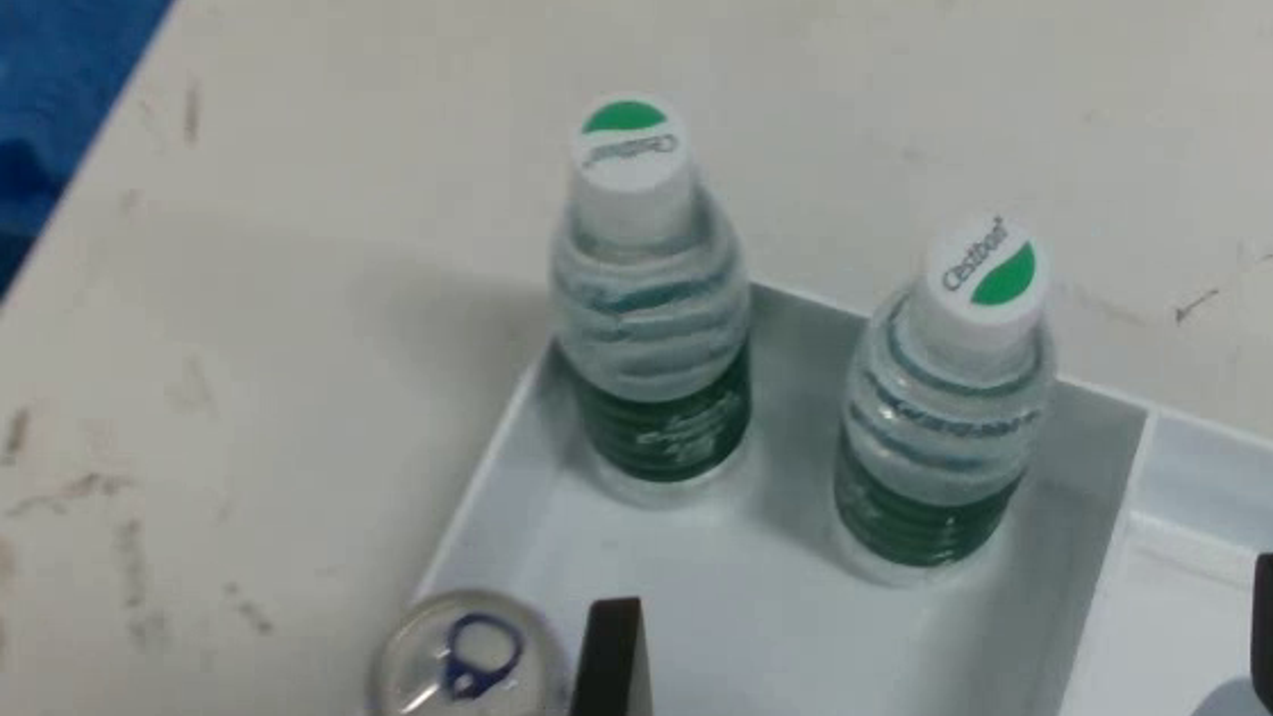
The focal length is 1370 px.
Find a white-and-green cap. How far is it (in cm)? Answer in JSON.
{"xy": [633, 180], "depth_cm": 34.1}
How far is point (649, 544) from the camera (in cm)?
49.8
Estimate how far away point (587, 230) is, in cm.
36.4
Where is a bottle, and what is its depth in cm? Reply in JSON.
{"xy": [951, 373], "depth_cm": 35.3}
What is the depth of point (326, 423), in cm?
52.2
